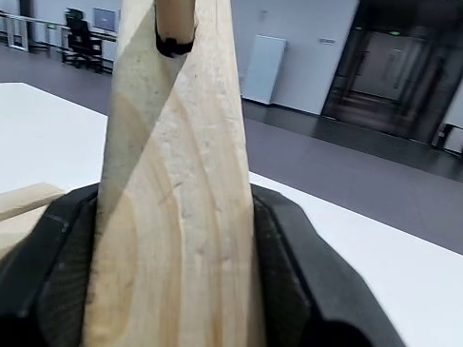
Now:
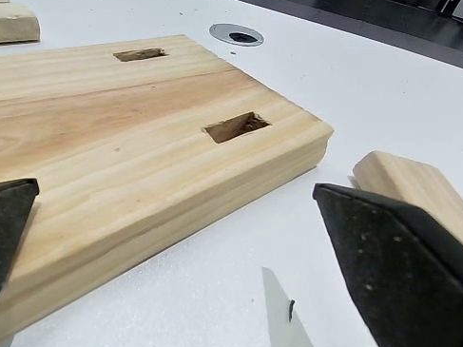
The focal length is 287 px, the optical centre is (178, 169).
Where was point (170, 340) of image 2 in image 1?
out of view
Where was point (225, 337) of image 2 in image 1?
out of view
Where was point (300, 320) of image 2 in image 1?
out of view
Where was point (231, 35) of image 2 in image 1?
hidden
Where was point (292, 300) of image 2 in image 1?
out of view
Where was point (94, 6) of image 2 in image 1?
hidden
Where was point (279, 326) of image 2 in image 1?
out of view
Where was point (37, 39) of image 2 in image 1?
hidden
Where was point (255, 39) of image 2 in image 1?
hidden
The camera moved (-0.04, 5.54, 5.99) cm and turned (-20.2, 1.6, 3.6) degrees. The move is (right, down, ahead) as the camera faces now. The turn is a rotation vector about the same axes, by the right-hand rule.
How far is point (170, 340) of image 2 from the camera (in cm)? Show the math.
Same point in image 1: out of view, so can't triangulate
Depth ≈ 9.2 cm
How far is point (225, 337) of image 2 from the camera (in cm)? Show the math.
Same point in image 1: out of view, so can't triangulate
Depth ≈ 9.5 cm
